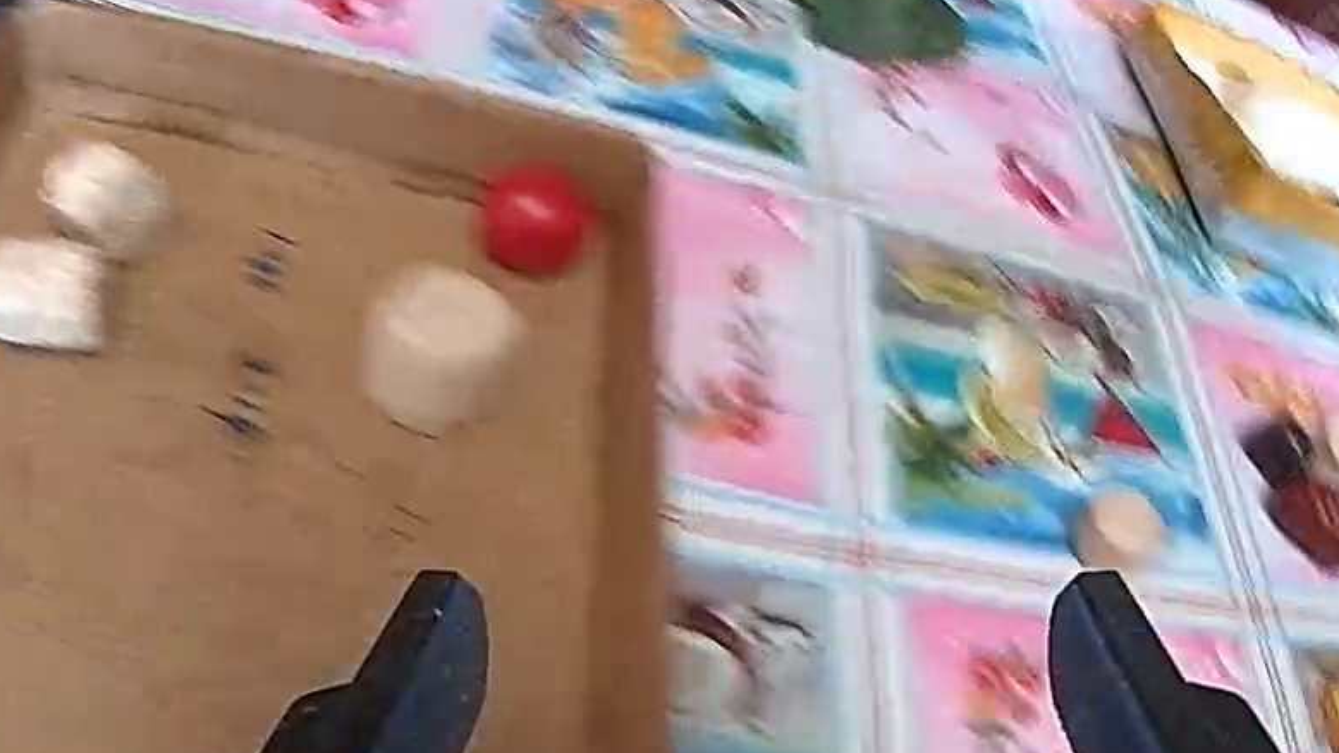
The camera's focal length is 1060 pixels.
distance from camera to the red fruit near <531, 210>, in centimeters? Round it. 29 cm or so.
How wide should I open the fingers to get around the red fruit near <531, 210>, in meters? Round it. 0.03 m wide.
